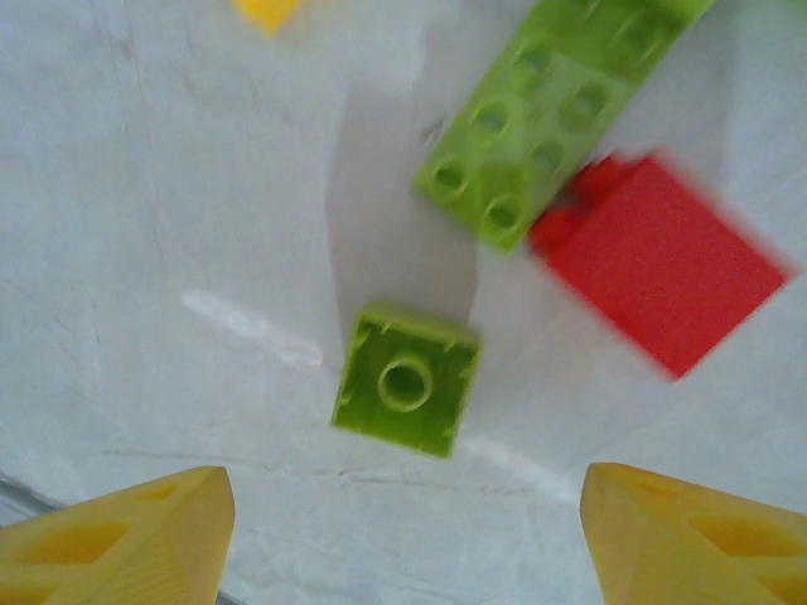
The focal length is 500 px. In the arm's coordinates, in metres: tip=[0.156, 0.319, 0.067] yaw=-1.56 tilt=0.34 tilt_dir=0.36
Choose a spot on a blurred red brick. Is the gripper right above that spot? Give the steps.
Blurred red brick: at (655, 264)
Going straight down, the gripper lands at: (420, 426)
Offset right in the image ≈ 0.049 m
Offset up in the image ≈ 0.040 m
Image right, in the arm's axes = (cos(yaw), sin(yaw)) = (cos(-1.56), sin(-1.56)) = (0.011, -1.000)
Image up, in the arm's axes = (-sin(yaw), cos(yaw)) = (1.000, 0.011)
Move = offset right × image right + offset up × image up = 0.049 × (0.011, -1.000) + 0.040 × (1.000, 0.011) = (0.041, -0.049) m
Goal = tip + move = (0.156, 0.319) + (0.041, -0.049) = (0.197, 0.270) m
Length of the move = √(0.041² + (-0.049)²) = 0.064 m
Lined up (within 0.02 m)? 0.064 ≥ 0.02, so no
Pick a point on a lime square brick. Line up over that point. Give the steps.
Lime square brick: at (407, 378)
Going straight down, the gripper lands at: (420, 426)
Offset right in the image ≈ -0.004 m
Offset up in the image ≈ 0.011 m
Image right, in the arm's axes = (cos(yaw), sin(yaw)) = (cos(-1.56), sin(-1.56)) = (0.011, -1.000)
Image up, in the arm's axes = (-sin(yaw), cos(yaw)) = (1.000, 0.011)
Move = offset right × image right + offset up × image up = -0.004 × (0.011, -1.000) + 0.011 × (1.000, 0.011) = (0.011, 0.004) m
Goal = tip + move = (0.156, 0.319) + (0.011, 0.004) = (0.167, 0.323) m
Length of the move = √(0.011² + 0.004²) = 0.012 m
Lined up before the move (within 0.02 m)? 0.012 < 0.02, so yes
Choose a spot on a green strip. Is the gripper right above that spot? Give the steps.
Green strip: at (555, 114)
Going straight down, the gripper lands at: (420, 426)
Offset right in the image ≈ 0.032 m
Offset up in the image ≈ 0.075 m
Image right, in the arm's axes = (cos(yaw), sin(yaw)) = (cos(-1.56), sin(-1.56)) = (0.011, -1.000)
Image up, in the arm's axes = (-sin(yaw), cos(yaw)) = (1.000, 0.011)
Move = offset right × image right + offset up × image up = 0.032 × (0.011, -1.000) + 0.075 × (1.000, 0.011) = (0.075, -0.031) m
Goal = tip + move = (0.156, 0.319) + (0.075, -0.031) = (0.231, 0.288) m
Length of the move = √(0.075² + (-0.031)²) = 0.081 m
Lined up (within 0.02 m)? 0.081 ≥ 0.02, so no
